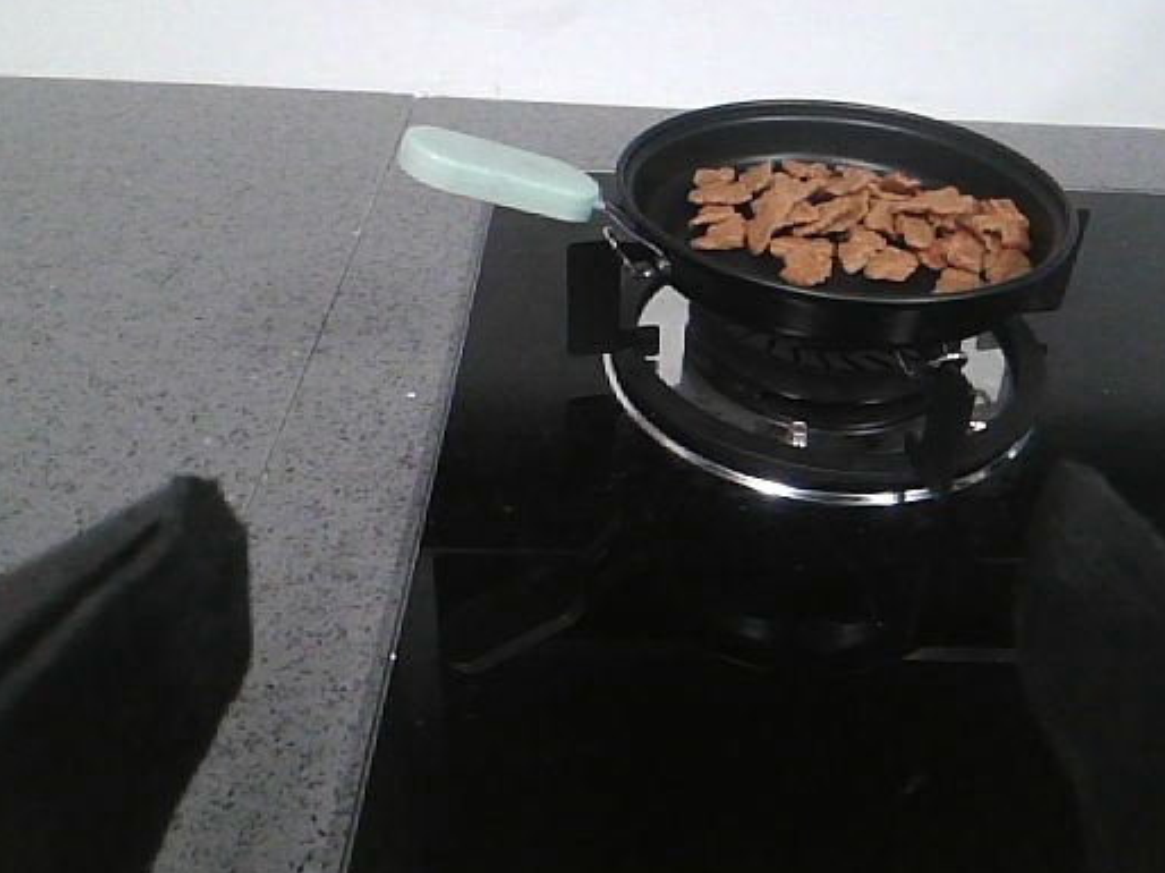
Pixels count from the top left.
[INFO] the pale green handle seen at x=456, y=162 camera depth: 342 millimetres
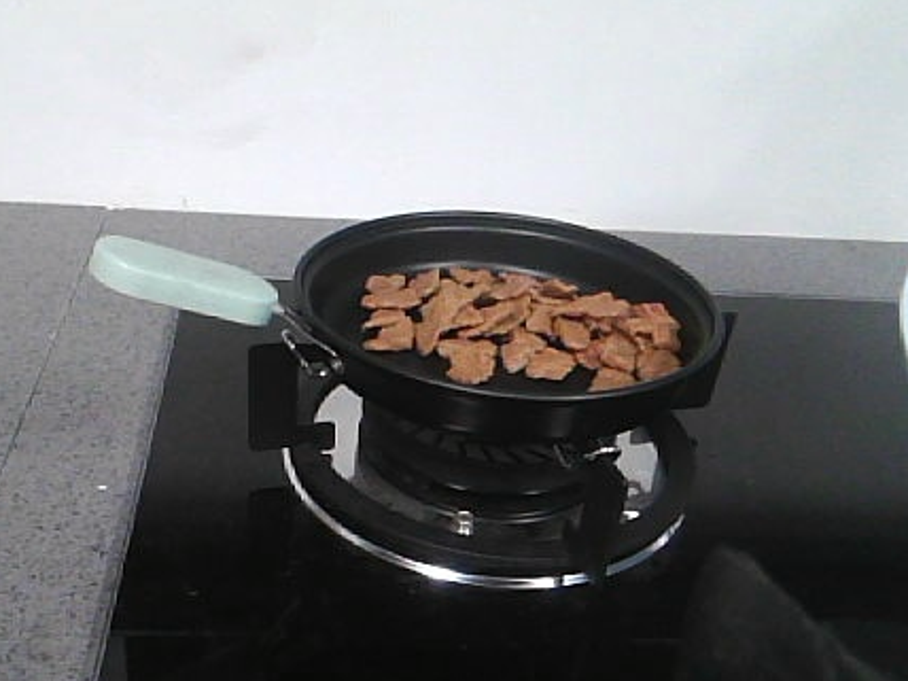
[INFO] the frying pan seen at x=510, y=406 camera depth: 345 millimetres
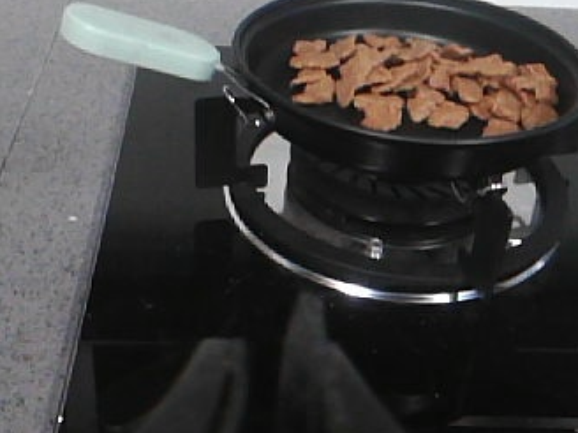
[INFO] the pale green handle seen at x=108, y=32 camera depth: 342 millimetres
